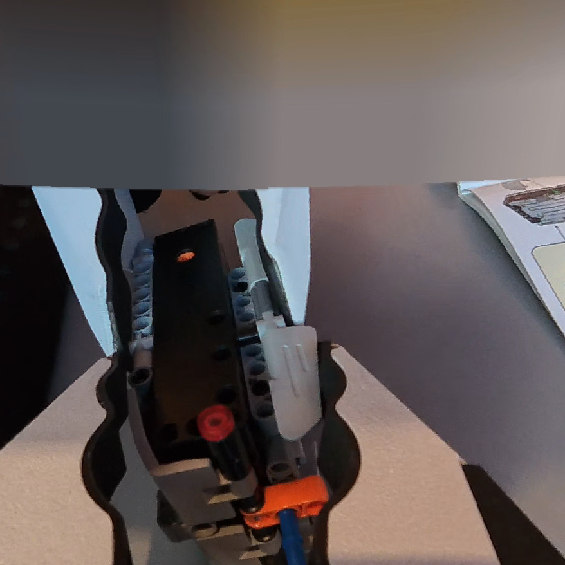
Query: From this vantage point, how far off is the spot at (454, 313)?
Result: Around 23.6 centimetres
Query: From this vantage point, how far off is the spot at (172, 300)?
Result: Around 16.4 centimetres
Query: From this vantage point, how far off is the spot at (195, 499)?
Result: Around 11.6 centimetres
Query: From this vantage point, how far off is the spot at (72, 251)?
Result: Around 15.5 centimetres
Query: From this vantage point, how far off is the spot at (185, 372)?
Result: Around 13.6 centimetres
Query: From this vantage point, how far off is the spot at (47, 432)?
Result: Around 9.3 centimetres
